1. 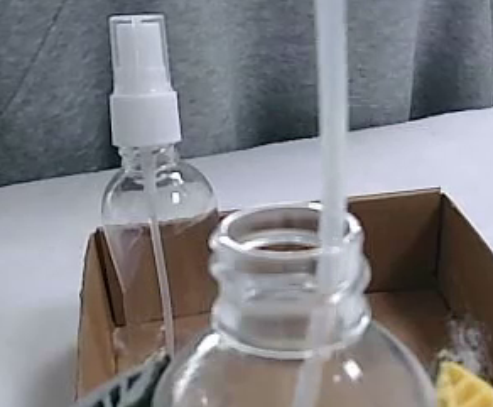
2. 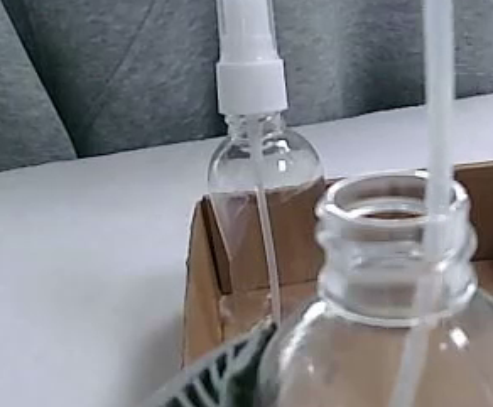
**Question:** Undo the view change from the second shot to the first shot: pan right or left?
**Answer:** Left

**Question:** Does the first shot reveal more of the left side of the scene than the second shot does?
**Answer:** No

